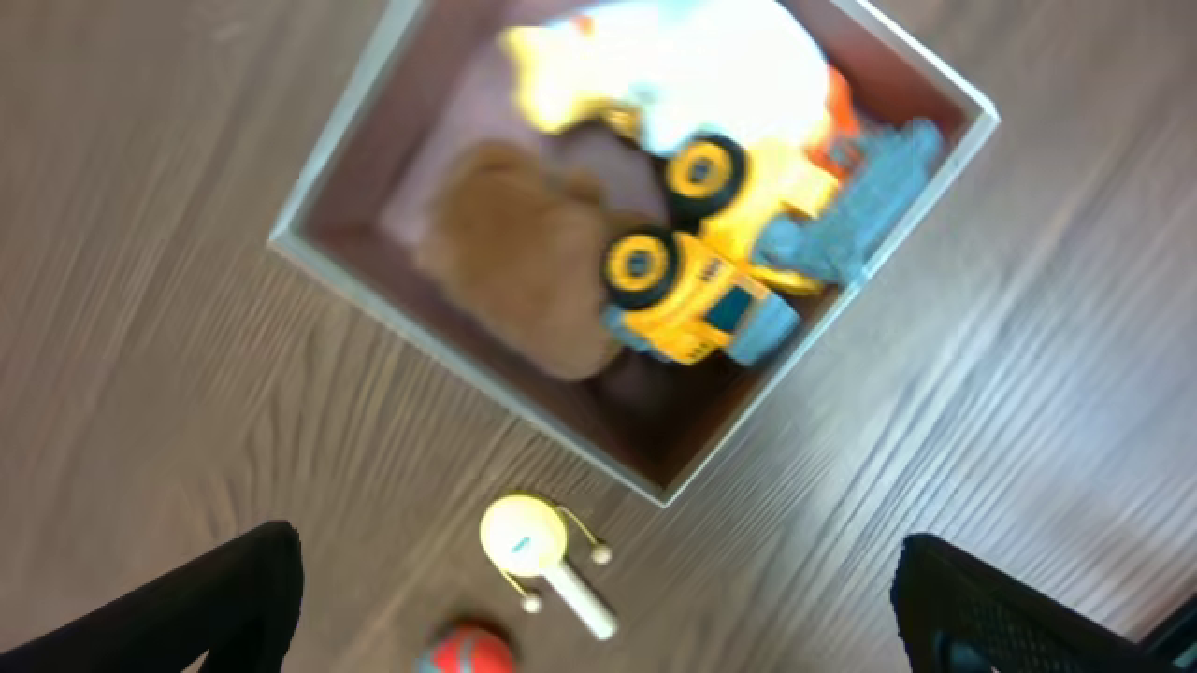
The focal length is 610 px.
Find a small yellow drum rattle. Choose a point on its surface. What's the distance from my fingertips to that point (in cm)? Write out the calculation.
Where the fingertips would meet: pixel (596, 553), depth ≈ 9.5 cm
Small yellow drum rattle: pixel (526, 533), depth ≈ 34.8 cm
Forward = object depth − fingertip depth = 34.8 − 9.5 = 25.3 cm
Right of the fingertips ≈ -4.3 cm
Down from the fingertips ≈ 7.8 cm
Distance = √(forward² + right² + down²) = √(25.3² + (-4.3)² + 7.8²) = 26.8 cm
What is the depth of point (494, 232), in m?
0.243
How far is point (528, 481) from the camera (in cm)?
35.1
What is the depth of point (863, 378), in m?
0.322
